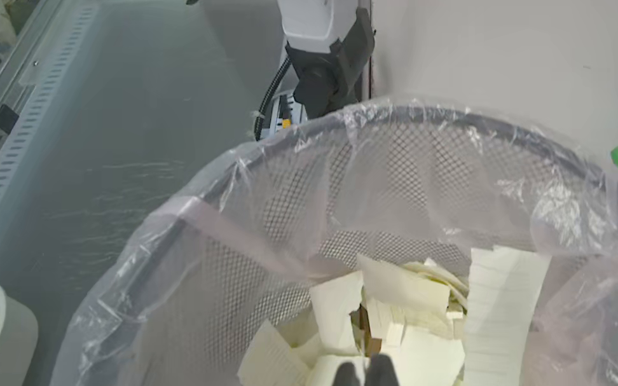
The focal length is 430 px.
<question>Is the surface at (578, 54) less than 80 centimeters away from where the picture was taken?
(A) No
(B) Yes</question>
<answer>B</answer>
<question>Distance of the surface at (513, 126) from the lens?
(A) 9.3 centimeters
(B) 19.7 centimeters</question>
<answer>B</answer>
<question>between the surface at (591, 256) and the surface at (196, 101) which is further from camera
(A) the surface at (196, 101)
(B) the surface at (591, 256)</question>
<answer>A</answer>
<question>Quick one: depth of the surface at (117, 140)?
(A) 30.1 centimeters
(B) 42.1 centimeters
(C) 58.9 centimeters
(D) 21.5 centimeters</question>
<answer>C</answer>
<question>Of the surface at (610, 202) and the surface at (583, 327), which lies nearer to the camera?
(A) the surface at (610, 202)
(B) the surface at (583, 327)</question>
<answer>A</answer>
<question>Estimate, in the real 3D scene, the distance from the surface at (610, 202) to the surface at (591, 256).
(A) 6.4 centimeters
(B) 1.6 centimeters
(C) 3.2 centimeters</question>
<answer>C</answer>
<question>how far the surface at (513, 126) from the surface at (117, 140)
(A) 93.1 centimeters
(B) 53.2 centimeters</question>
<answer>B</answer>
